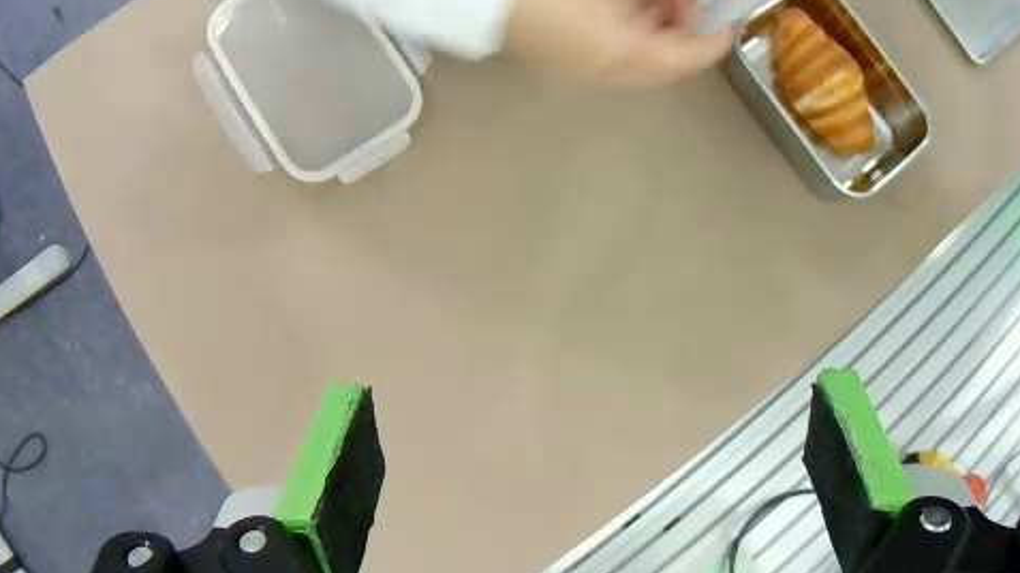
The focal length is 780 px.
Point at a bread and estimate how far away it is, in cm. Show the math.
Location: (820, 80)
Opposite edges: (774, 29), (873, 142)
Apparent size = √((873 - 774)² + (142 - 29)²) = 150 px
Actual size ≈ 13.7 cm
Depth = focal length × actual size / apparent size = 780 × 13.7 / 150 = 71.2 cm
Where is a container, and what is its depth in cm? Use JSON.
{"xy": [830, 172], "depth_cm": 63.0}
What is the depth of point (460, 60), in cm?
64.1
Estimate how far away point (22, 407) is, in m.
1.230
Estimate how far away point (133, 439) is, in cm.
127.4
